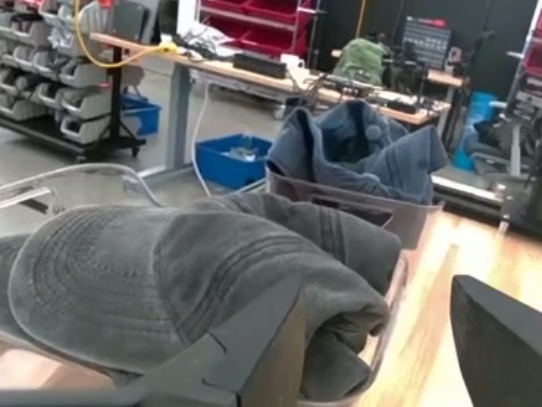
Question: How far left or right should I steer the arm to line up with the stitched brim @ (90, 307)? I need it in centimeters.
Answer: Left: 12.4 centimeters.

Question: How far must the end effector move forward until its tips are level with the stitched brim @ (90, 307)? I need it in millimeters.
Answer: 94 millimeters.

